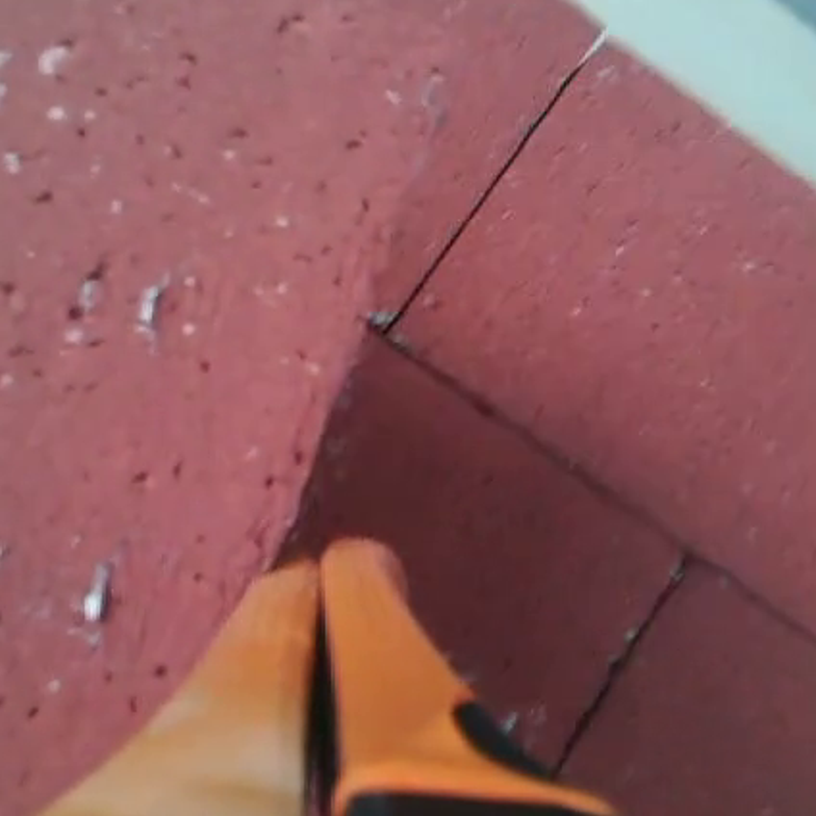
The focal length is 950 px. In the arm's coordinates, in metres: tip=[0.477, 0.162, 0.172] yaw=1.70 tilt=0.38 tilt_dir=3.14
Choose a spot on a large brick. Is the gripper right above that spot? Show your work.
Large brick: at (534, 578)
Going straight down, the gripper lands at: (290, 490)
Gap right in the image ≈ 0.070 m
Gap up in the image ≈ -0.023 m
Image right, in the arm's axes = (cos(yaw), sin(yaw)) = (cos(1.70), sin(1.70)) = (-0.129, 0.992)
Image up, in the arm's axes = (-sin(yaw), cos(yaw)) = (-0.992, -0.129)
Move = gap right × image right + gap up × image up = 0.070 × (-0.129, 0.992) + (-0.023) × (-0.992, -0.129) = (0.014, 0.072) m
New position = tip + move = (0.477, 0.162) + (0.014, 0.072) = (0.491, 0.234) m
Distance to move = √(0.014² + 0.072²) = 0.073 m
Lined up (within 0.02 m)? 0.073 ≥ 0.02, so no
